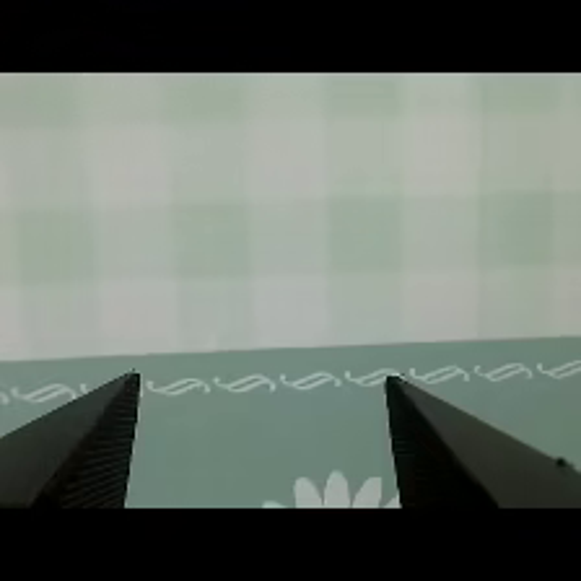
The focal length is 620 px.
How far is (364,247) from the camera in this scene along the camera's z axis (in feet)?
1.059

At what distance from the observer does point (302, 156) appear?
314 mm

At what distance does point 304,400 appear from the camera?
335 millimetres

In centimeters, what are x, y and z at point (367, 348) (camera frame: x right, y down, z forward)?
(5.1, 2.6, 33.2)

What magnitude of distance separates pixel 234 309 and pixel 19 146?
135mm

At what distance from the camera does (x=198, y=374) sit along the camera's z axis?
0.330m

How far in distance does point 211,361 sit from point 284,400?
4.4cm

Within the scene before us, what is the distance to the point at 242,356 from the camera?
0.330m

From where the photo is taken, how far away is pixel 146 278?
12.66 inches

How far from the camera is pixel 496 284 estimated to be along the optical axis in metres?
0.329

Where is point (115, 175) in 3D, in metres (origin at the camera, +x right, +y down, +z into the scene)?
(-0.078, -0.063, 0.313)

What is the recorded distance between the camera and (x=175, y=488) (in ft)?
1.109

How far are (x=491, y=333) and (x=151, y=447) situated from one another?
192 millimetres

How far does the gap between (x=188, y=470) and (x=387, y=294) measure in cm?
14.3

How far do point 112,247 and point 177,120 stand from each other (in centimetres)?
7.2

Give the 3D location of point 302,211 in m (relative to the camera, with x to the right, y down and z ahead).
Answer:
(0.016, -0.046, 0.318)

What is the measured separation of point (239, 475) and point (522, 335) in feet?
0.560

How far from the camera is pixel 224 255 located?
0.321 meters
